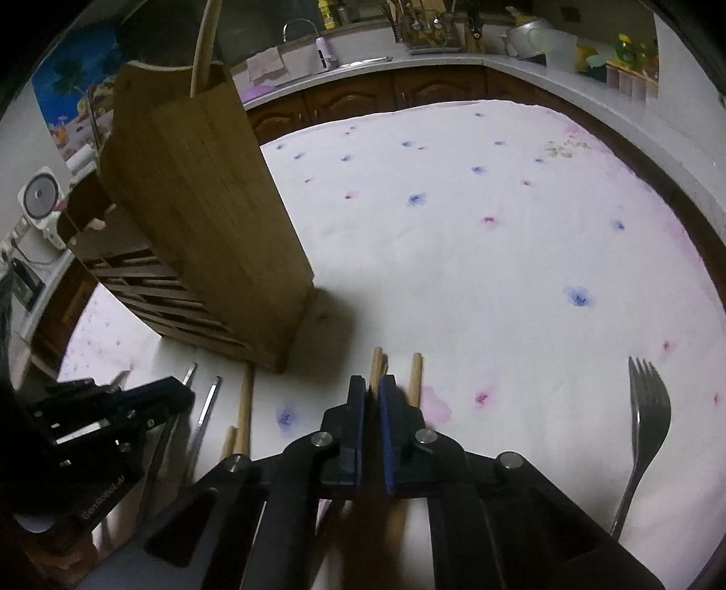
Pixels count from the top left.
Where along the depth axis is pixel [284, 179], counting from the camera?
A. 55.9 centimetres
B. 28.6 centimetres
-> B
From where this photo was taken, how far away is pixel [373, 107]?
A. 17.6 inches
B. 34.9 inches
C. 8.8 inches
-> B
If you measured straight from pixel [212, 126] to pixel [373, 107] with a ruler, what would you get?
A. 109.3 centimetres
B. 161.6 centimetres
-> A
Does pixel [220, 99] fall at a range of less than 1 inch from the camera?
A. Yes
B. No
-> B
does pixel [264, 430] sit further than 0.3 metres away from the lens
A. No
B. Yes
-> A
